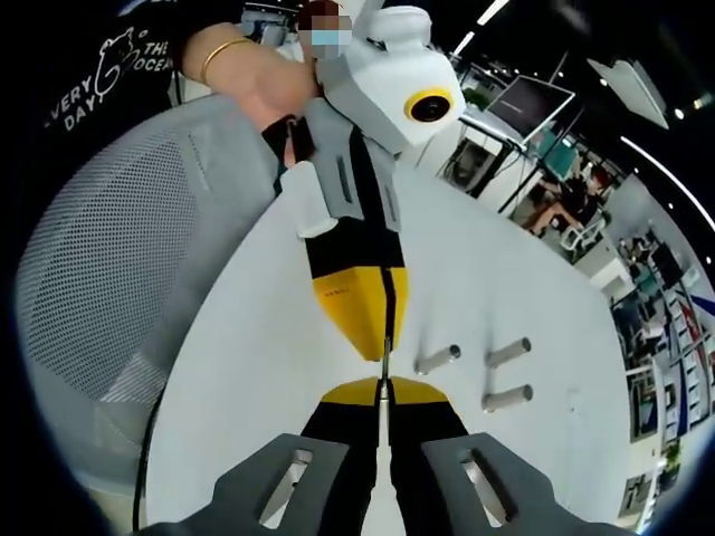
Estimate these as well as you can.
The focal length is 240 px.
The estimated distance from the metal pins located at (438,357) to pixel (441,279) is 14.4 cm.
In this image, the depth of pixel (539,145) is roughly 126.0 cm.
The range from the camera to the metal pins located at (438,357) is 20.0 cm.
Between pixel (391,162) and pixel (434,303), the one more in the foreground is pixel (391,162).
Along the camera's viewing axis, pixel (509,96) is 53.1 cm out.
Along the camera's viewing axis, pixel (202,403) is 14.0 cm out.
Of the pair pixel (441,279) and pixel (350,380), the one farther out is pixel (441,279).
